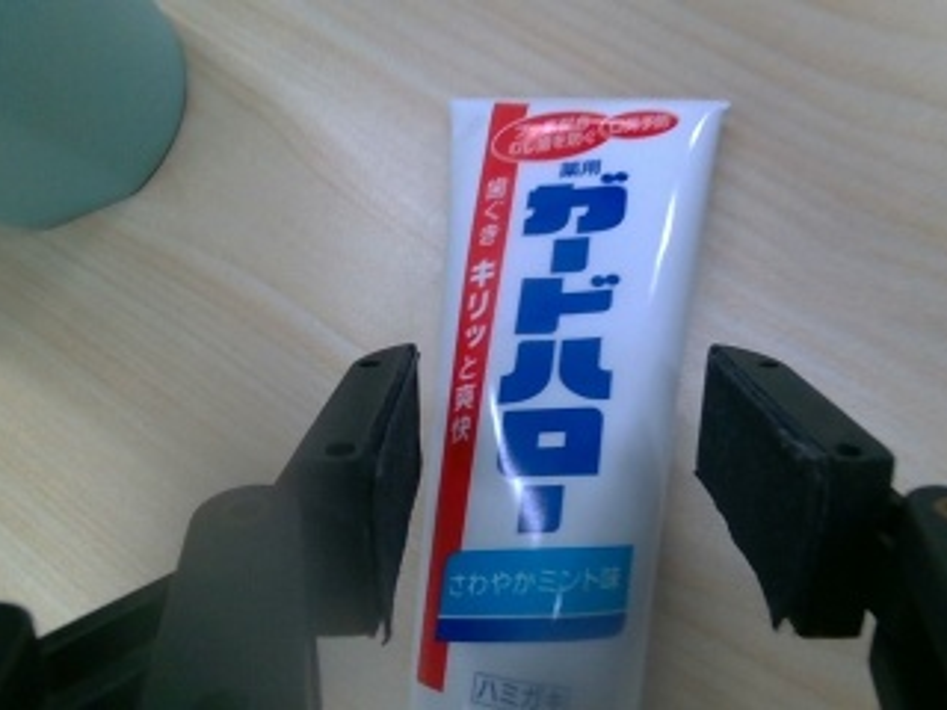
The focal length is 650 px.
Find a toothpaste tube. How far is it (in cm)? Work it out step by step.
Location: (581, 173)
Endpoints: (442, 396), (672, 412)
Size in the image = √((672 − 442)² + (412 − 396)²) = 231 px
Physical size ≈ 4.2 cm
Depth = focal length × physical size ÷ size in the image = 650 × 4.2 ÷ 231 = 11.8 cm
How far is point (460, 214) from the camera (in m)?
0.133
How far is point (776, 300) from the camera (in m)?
0.140
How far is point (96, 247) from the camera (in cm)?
16.2
